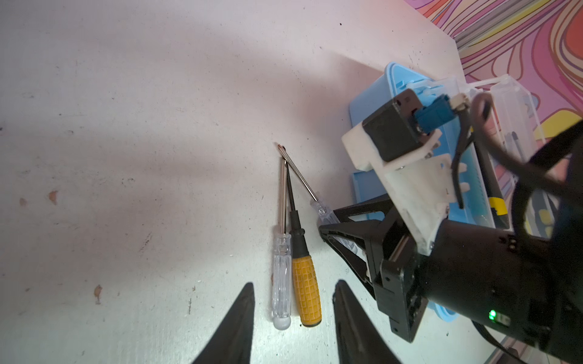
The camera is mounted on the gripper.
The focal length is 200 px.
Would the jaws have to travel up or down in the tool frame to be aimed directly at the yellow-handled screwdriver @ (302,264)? down
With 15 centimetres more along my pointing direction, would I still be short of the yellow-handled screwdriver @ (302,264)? no
